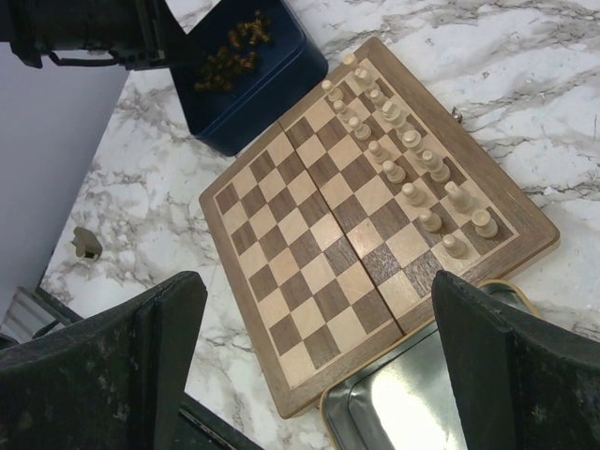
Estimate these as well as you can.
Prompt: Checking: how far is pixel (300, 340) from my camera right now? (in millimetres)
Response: 386 millimetres

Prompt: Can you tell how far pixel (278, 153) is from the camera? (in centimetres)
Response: 46.7 centimetres

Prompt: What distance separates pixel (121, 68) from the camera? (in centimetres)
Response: 81.2 centimetres

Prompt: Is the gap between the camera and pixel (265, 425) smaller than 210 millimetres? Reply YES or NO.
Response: NO

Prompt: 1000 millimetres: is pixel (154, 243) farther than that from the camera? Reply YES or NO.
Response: NO

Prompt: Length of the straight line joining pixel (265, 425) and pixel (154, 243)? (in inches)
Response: 12.0 inches

